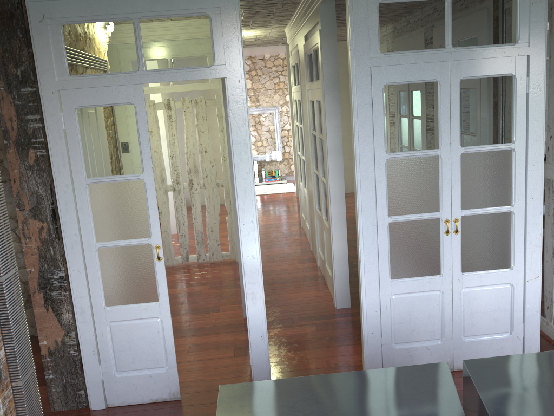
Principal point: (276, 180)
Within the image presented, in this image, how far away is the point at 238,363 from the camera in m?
3.78

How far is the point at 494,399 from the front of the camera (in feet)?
6.93

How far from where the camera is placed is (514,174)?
324 centimetres

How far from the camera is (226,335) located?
423 cm

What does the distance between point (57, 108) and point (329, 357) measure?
2670 mm

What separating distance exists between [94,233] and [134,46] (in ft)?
4.03

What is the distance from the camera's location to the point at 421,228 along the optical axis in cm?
327

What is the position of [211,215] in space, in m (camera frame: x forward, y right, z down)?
(6.07, -0.83, 0.44)

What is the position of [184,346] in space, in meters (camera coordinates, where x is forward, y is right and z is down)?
(4.10, -0.79, 1.41)

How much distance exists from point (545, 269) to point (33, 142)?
384 centimetres

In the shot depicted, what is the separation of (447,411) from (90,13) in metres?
2.85

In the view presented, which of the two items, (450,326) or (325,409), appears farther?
(450,326)

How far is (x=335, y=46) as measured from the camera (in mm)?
4172

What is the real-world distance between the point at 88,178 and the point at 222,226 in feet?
16.0

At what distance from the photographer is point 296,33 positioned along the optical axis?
5964mm

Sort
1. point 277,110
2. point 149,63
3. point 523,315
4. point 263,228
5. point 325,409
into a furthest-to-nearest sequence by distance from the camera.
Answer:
1. point 277,110
2. point 263,228
3. point 523,315
4. point 149,63
5. point 325,409

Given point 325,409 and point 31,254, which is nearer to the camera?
point 325,409

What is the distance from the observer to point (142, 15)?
291 cm

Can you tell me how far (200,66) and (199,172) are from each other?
662 centimetres

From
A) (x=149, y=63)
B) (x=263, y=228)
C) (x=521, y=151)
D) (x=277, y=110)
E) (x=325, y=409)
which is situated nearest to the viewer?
(x=325, y=409)

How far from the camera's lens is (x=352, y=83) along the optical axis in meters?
3.07

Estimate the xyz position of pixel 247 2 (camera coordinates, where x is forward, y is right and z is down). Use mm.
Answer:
(4820, -297, -1796)

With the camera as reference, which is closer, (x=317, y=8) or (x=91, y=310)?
(x=91, y=310)
